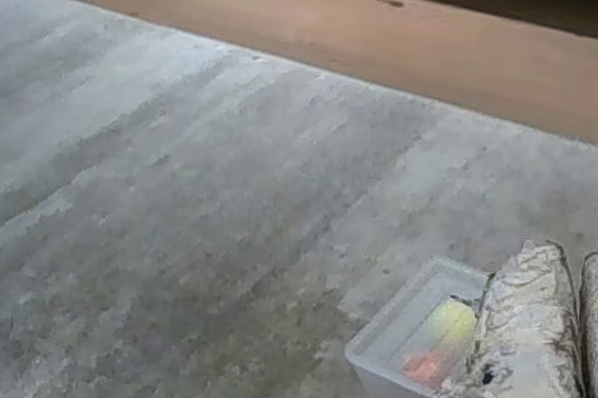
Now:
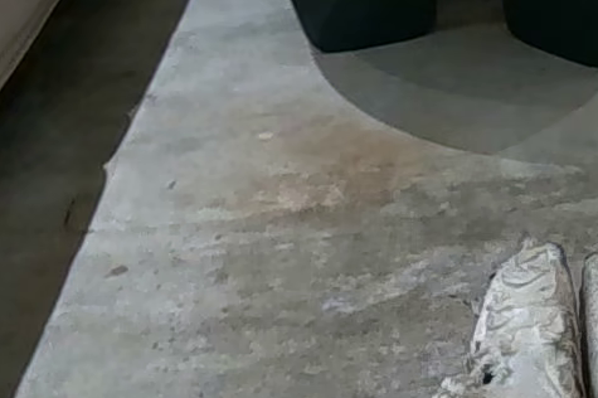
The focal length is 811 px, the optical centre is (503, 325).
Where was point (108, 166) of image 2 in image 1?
out of view
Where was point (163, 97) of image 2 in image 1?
out of view
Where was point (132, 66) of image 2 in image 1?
out of view
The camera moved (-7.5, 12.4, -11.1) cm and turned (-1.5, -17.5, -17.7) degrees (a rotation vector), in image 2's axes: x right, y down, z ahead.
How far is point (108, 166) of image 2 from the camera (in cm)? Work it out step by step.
Same point in image 1: out of view, so can't triangulate
Estimated depth ≈ 124.8 cm
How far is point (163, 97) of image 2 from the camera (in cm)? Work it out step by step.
Same point in image 1: out of view, so can't triangulate
Estimated depth ≈ 138.4 cm
